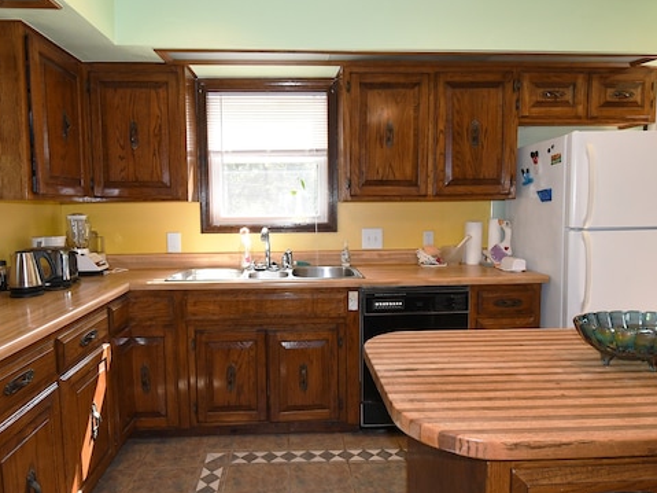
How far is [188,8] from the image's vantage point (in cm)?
226

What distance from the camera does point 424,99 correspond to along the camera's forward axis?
8.51 ft

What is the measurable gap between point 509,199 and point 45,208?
2.93m

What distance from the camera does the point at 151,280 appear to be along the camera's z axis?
7.86 ft

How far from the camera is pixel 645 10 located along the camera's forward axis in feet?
8.35

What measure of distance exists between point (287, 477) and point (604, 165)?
86.0 inches

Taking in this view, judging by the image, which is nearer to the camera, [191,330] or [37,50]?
[37,50]

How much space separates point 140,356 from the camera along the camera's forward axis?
2.35 m

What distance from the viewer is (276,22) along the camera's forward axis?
2.33m

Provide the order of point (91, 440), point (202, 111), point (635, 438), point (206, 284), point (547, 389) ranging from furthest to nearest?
point (202, 111) → point (206, 284) → point (91, 440) → point (547, 389) → point (635, 438)

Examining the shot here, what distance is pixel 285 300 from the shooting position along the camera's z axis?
2.41 metres

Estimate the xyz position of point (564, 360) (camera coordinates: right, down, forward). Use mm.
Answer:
(631, 306, 1233)

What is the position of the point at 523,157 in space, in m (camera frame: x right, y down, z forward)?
(1.17, -0.54, 2.75)

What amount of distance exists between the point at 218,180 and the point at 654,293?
8.37 feet

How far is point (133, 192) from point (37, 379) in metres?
1.31

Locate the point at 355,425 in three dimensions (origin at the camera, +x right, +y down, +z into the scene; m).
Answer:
(0.15, 1.00, 2.53)

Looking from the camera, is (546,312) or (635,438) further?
(546,312)

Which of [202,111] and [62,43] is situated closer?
[62,43]

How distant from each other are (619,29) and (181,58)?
242cm

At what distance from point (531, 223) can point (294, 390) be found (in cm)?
168

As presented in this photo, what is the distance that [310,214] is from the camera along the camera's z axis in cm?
300

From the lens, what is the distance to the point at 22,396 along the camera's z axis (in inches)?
54.3

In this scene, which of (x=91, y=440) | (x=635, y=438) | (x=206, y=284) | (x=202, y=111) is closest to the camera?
(x=635, y=438)
